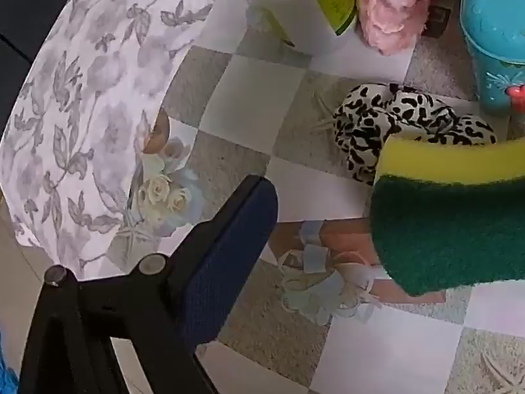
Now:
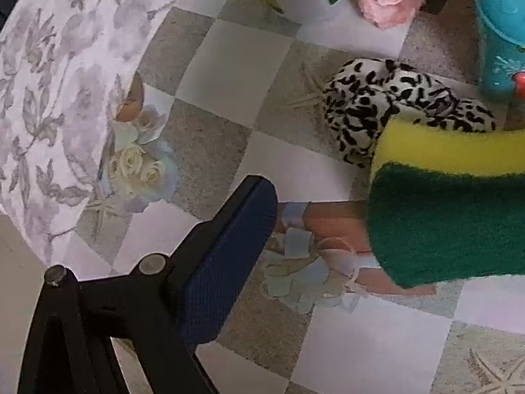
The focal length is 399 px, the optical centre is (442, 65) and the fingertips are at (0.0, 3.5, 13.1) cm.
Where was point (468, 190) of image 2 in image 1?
[459, 197]
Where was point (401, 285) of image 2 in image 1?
[410, 293]
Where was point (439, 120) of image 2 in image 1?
[439, 136]
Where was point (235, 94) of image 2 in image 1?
[253, 123]
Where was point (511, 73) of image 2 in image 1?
[503, 87]
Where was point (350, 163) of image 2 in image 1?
[360, 181]
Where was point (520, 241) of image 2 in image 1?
[515, 245]
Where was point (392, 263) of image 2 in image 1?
[397, 271]
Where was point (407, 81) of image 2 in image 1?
[408, 102]
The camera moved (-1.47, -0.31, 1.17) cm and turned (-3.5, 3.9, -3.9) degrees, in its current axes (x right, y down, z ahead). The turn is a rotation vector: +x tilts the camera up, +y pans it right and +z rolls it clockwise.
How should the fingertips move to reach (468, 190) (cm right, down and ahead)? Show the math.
In image 1: (459, 197)
Lens distortion: small
Without the rotation = (459, 197) rotated by (3.5, -3.9, 3.9) degrees = (424, 170)
Parallax in x = 424 - 468 = -44 px
Pixels from centre = 424 - 442 = -18 px
Depth = (focal length × move right - pixels from centre × move ahead) / parallax = (399 × (-1.47) - (-18) × 1.17) / (-44) = (-586.53 - (-21.06)) / (-44) = -565.47 / (-44) = 12.9 cm
Right of the camera ≈ 0.8 cm
Down from the camera ≈ 4.2 cm
From the fingertips = (right, down, depth) - fingertips = (0.8, 4.2, 12.9) - (0.0, 3.5, 13.1) = (0.8, 0.7, -0.2) cm
If I closed now, would that point be between the fingertips? yes
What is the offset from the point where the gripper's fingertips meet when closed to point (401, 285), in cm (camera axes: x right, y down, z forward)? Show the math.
In image 1: (410, 293)
Lens distortion: noticeable, but triangulation still works here
Without the rotation = (410, 293) rotated by (3.5, -3.9, 3.9) degrees = (370, 260)
Parallax in x = 370 - 401 = -31 px
Pixels from centre = 370 - 442 = -72 px
Depth = (focal length × move right - pixels from centre × move ahead) / parallax = (399 × (-1.47) - (-72) × 1.17) / (-31) = (-586.53 - (-84.24)) / (-31) = -502.29 / (-31) = 16.2 cm
Right of the camera ≈ -1.9 cm
Down from the camera ≈ 10.0 cm
From the fingertips = (right, down, depth) - fingertips = (-1.9, 10.0, 16.2) - (0.0, 3.5, 13.1) = (-1.9, 6.5, 3.1) cm
If I closed now, would that point be between the fingertips? no
